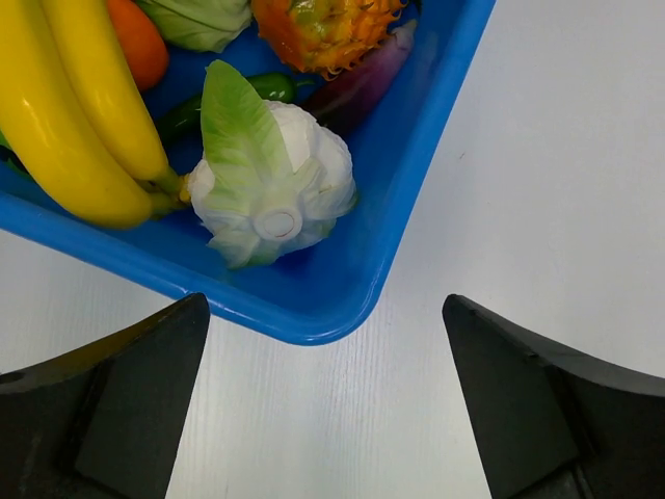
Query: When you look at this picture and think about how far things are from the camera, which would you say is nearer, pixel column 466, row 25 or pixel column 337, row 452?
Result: pixel column 466, row 25
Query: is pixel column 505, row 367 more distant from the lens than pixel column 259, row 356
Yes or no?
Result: no
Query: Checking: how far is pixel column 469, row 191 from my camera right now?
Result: ~37.8 cm
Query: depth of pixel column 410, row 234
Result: ~37.0 cm
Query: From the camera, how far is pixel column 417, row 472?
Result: ~36.4 cm
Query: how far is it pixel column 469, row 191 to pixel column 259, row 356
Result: ~24.2 cm
